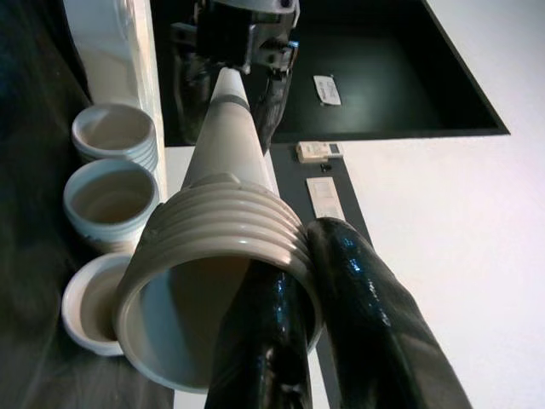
<question>How far is pixel x=282, y=229 from me, looking through this camera?</question>
<answer>Roughly 7.9 centimeters from the viewpoint.</answer>
<question>What distance is pixel x=342, y=382 from the camera at?</question>
<answer>Maybe 6.2 centimeters.</answer>
<question>From where this photo was taken, how far away is pixel x=356, y=251?</question>
<answer>It's roughly 7.1 centimeters from the lens.</answer>
<question>Range to pixel x=186, y=239?</question>
<answer>Depth: 7.0 centimeters.</answer>
